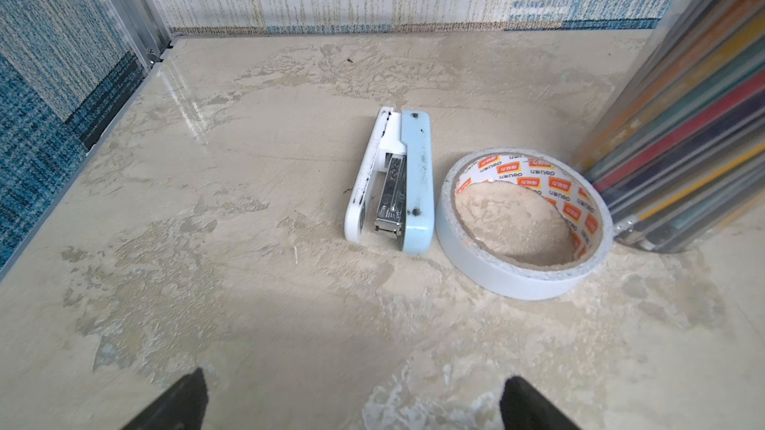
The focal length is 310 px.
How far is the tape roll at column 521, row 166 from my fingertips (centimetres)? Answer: ~17.6 centimeters
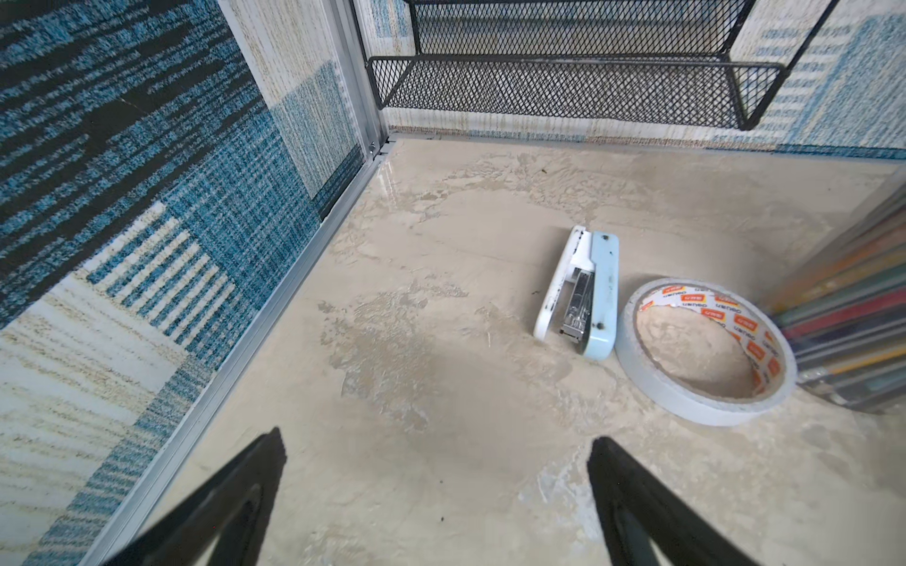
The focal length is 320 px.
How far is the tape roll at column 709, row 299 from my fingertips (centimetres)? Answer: ~23.4 centimeters
